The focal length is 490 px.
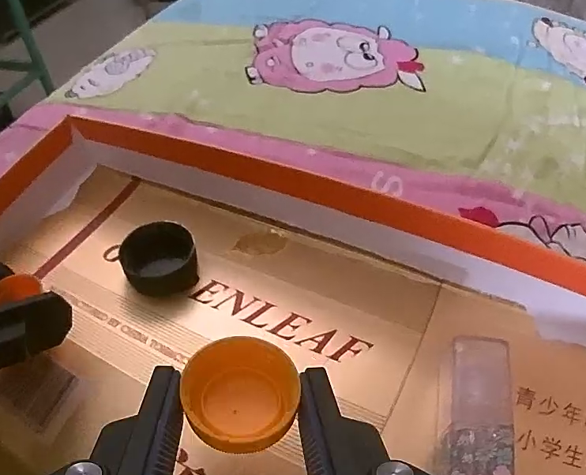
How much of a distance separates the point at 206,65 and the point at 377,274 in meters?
0.201

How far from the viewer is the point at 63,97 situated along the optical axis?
298 mm

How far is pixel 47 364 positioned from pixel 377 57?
0.261 metres

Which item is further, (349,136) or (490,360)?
(349,136)

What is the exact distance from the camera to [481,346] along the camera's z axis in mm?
141

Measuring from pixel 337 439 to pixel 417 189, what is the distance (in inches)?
5.94

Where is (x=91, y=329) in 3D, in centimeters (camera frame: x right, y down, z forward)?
(-7.5, 3.5, 17.0)

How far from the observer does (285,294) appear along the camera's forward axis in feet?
0.586

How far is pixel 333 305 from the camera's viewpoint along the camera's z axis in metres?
0.175

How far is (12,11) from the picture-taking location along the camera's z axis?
47.32 inches

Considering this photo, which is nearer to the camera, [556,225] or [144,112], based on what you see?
[556,225]

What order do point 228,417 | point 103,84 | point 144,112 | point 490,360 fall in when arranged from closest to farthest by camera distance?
point 228,417 → point 490,360 → point 144,112 → point 103,84

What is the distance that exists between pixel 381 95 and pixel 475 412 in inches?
7.66

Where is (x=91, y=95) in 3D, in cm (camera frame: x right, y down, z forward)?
(-13.1, -9.5, 29.3)

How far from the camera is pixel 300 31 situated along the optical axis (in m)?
0.333

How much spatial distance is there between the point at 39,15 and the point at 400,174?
104.84 inches

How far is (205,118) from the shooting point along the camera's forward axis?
0.865 ft

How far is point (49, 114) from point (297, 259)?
0.205m

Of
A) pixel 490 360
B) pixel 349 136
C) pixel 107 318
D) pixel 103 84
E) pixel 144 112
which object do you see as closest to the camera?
pixel 490 360

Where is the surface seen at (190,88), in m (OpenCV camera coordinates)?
(-0.062, -0.093, 0.288)

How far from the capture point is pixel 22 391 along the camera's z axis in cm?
15.2

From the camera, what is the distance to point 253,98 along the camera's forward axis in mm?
276

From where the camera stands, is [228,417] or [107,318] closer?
[228,417]
